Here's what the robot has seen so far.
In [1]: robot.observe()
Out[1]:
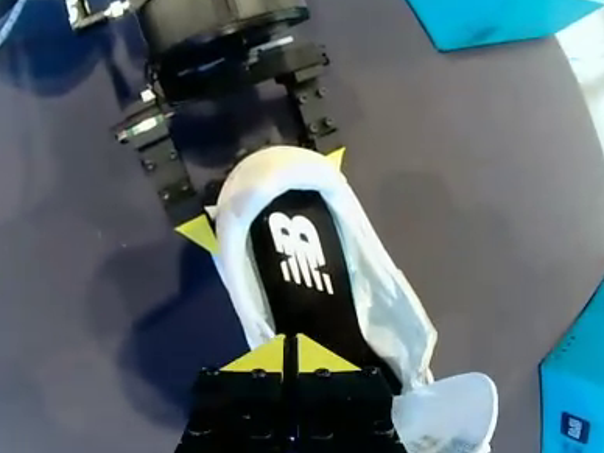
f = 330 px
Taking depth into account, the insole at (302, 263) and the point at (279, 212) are 1.4 in apart.
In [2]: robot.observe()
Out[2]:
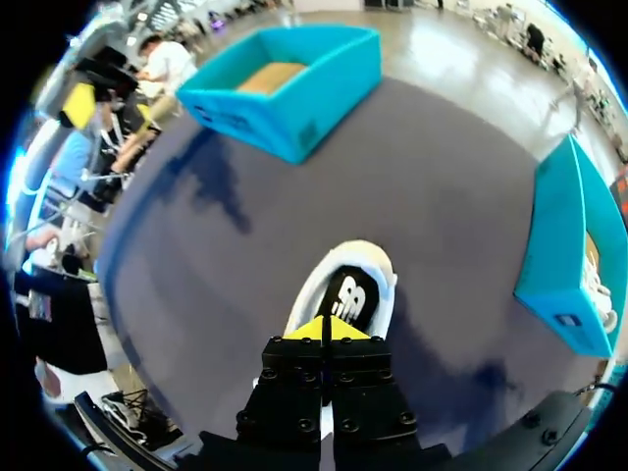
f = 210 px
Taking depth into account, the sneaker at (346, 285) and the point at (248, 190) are 9.5 in apart.
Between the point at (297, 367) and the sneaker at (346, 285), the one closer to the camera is the point at (297, 367).
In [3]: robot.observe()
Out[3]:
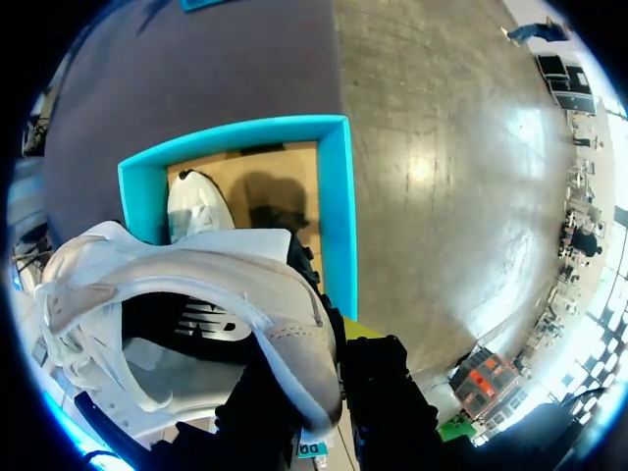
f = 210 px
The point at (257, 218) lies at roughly 13.5 in from the camera.
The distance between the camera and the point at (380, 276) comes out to 57.0 in.
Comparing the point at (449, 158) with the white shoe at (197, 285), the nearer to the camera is the white shoe at (197, 285).
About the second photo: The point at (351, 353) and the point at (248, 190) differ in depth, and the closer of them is the point at (351, 353).
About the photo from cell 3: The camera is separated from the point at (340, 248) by 11.5 in.
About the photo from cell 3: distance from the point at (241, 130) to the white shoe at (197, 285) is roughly 7.3 in
